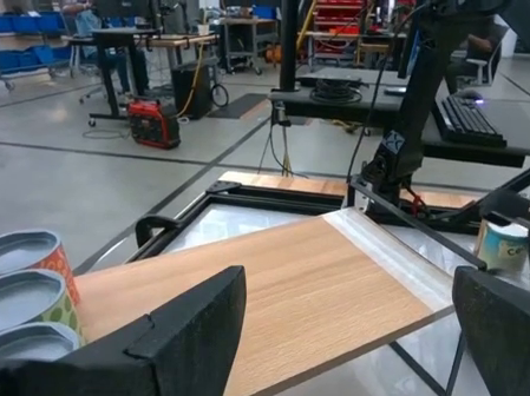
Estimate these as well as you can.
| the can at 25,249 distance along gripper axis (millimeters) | 178 |
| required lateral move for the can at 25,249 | left |
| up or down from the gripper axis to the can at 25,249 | down |
